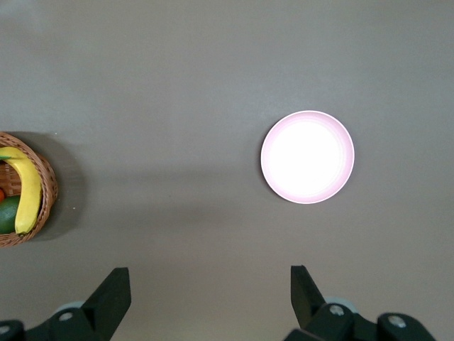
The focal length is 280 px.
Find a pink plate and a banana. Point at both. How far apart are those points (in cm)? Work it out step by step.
Pink plate: pixel (306, 157), depth ~ 59.2 cm
Banana: pixel (28, 192), depth ~ 54.4 cm
Difference in the image plane ~ 57.5 cm
Depth difference = 59.2 - 54.4 = 4.8 cm
Distance = sqrt(difference in the image plane**2 + depth difference**2) = sqrt(57.5**2 + 4.8**2) = 57.7 cm
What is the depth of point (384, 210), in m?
0.612
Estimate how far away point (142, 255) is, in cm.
63.5
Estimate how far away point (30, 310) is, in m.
0.657
